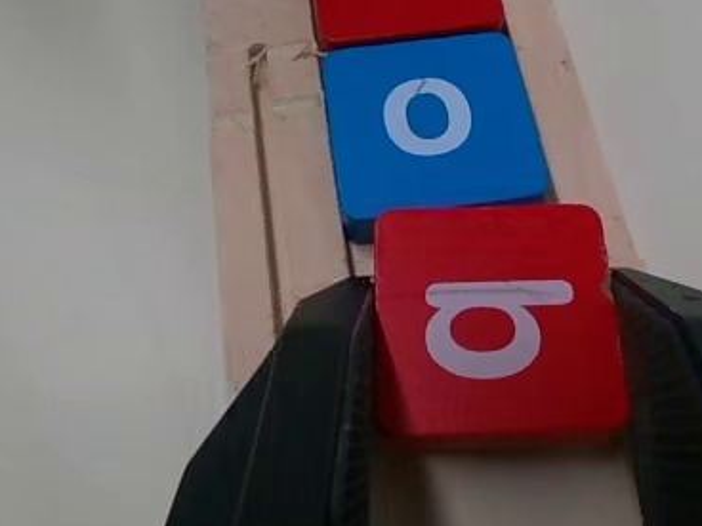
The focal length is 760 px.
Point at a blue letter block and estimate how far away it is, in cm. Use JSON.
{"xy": [432, 122], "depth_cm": 11.6}
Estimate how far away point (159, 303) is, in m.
0.124
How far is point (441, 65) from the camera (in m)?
0.120
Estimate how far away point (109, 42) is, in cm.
14.9
